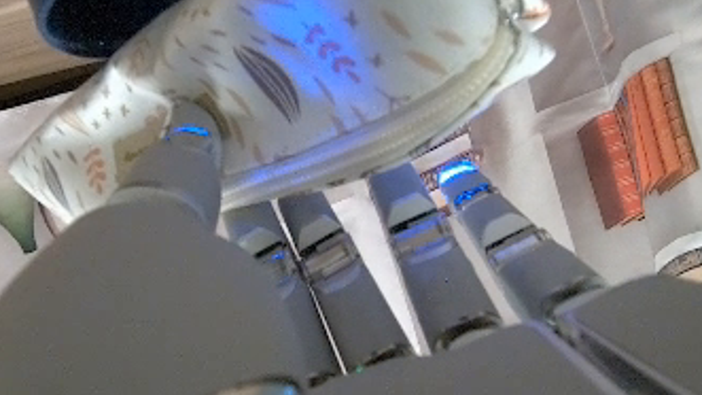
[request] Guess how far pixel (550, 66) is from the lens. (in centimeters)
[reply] 51.3
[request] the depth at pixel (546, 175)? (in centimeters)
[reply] 53.4
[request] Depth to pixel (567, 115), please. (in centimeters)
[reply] 51.7
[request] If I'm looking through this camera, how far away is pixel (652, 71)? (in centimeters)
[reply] 58.5
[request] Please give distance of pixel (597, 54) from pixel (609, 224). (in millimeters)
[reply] 152
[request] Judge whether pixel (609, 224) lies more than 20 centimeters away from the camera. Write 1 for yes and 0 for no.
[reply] 1
